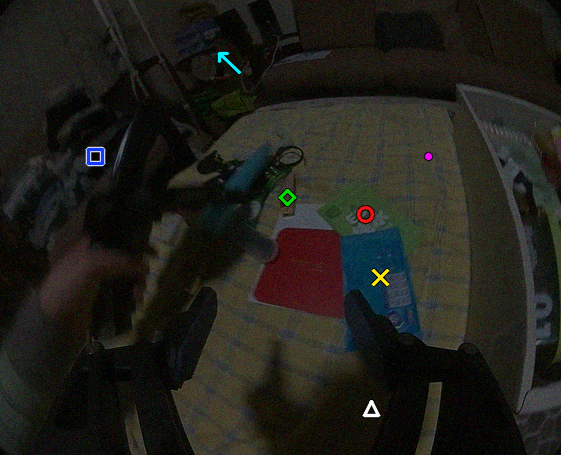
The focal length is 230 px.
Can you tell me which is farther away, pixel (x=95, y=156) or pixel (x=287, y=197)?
Looks like pixel (x=95, y=156).

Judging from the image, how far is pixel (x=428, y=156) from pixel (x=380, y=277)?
Somewhere around 0.215 metres.

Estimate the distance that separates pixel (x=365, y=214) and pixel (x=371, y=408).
That's roughly 0.201 metres.

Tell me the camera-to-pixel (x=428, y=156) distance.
Roughly 0.285 metres.

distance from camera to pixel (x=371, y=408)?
Approximately 0.134 metres.

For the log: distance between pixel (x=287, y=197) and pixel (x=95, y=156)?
The distance is about 0.903 metres.

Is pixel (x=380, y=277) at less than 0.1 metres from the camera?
no

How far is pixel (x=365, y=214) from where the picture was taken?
Somewhere near 0.254 metres.

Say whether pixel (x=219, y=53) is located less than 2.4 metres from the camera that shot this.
yes

